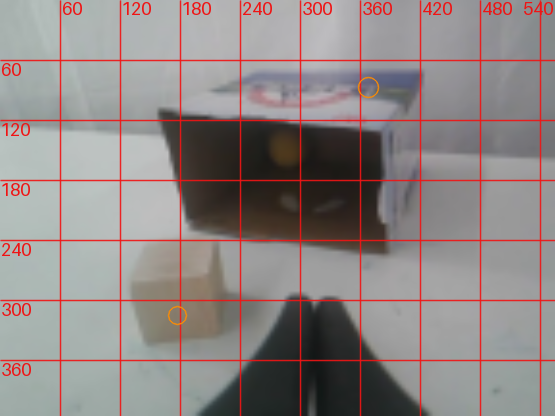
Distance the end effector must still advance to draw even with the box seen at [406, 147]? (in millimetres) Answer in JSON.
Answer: {"value_mm": 385}
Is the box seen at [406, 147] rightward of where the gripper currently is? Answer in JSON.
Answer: {"value": true}
